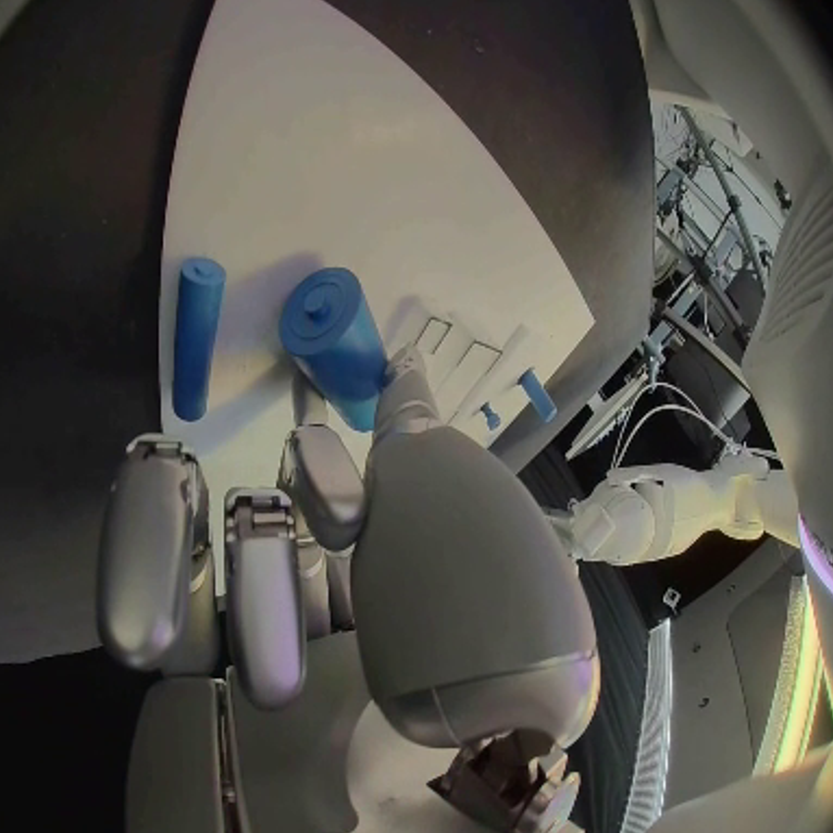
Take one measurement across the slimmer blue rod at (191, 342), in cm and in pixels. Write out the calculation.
True span ≈ 4.8 cm
Opposite edges: (181, 418), (204, 260)
Apparent span = √((204 − 181)² + (418 − 260)²) = 160 px
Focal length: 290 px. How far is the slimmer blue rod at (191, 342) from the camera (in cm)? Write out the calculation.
Depth = focal length × true span / apparent span = 290 × 4.8 / 160 = 8.7 cm
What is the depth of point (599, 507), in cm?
32.9
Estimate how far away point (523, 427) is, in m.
0.446
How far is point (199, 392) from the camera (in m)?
0.096
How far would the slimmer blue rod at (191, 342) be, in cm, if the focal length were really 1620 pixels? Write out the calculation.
Depth = focal length × true span / apparent span = 1620 × 4.8 / 160 = 48.6 cm
